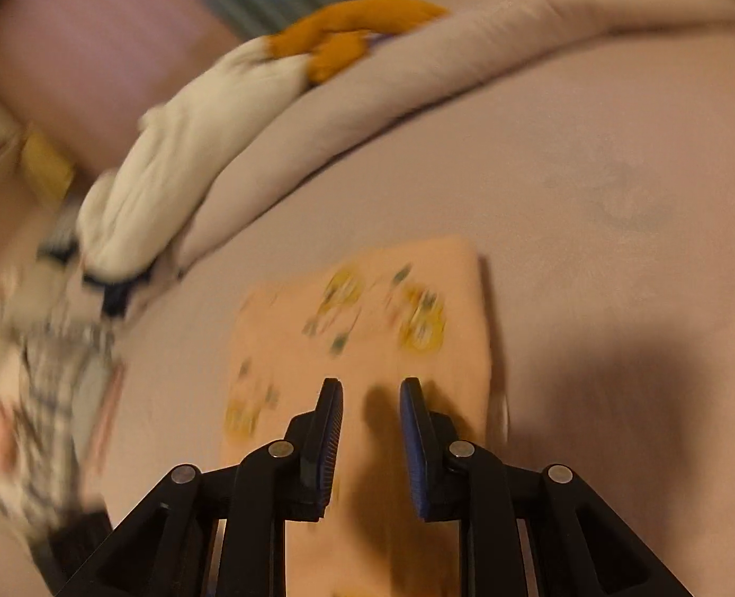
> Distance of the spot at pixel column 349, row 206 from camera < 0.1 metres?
No.
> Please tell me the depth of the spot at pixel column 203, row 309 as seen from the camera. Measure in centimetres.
Looks like 41.1 centimetres.
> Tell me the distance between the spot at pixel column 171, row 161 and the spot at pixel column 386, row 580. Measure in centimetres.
It's about 53.5 centimetres.
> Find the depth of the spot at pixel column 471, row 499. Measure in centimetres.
Looks like 5.9 centimetres.
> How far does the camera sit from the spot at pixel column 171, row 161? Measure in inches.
About 15.7 inches.
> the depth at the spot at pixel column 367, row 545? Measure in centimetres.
Estimated at 10.3 centimetres.
